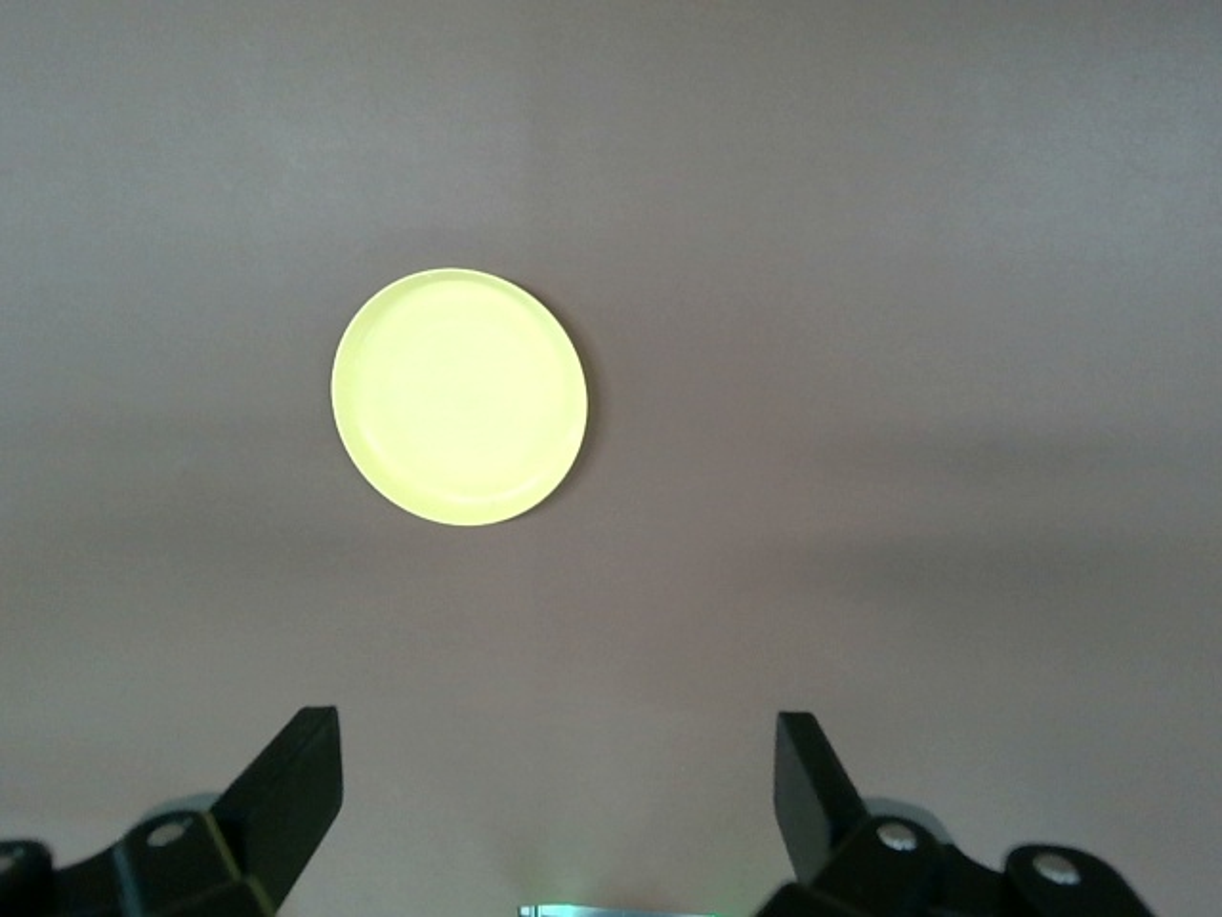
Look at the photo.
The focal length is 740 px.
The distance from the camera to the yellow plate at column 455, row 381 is 21.2 in.
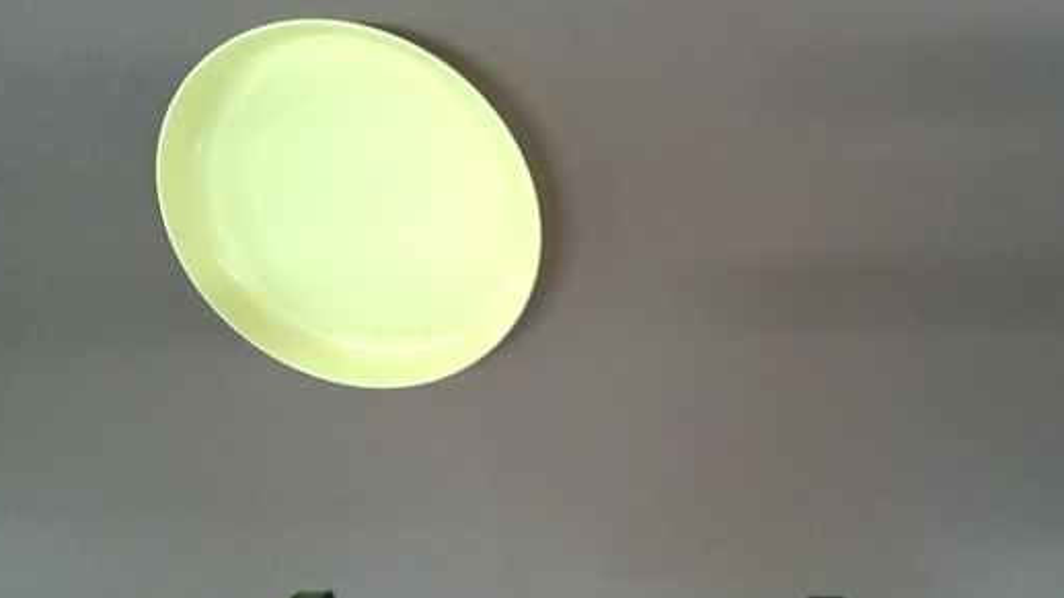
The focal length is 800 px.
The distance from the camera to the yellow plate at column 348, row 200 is 15.4 in.
